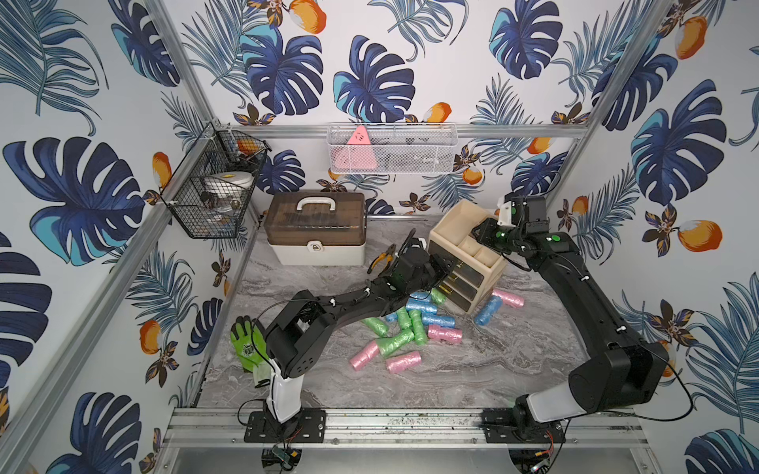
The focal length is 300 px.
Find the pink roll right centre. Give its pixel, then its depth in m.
(451, 336), 0.887 m
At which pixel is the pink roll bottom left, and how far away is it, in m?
(372, 348), 0.874 m
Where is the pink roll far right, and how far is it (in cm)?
(511, 300), 96.7 cm
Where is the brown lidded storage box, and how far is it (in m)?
(299, 230), 0.975 m
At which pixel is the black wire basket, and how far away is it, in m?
(212, 190), 0.821 m
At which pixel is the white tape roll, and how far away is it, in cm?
(231, 181), 82.0 cm
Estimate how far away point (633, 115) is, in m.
0.797
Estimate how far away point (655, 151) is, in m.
0.732
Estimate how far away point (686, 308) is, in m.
0.645
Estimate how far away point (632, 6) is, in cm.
72.0
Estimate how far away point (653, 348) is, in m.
0.424
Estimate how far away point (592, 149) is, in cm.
96.6
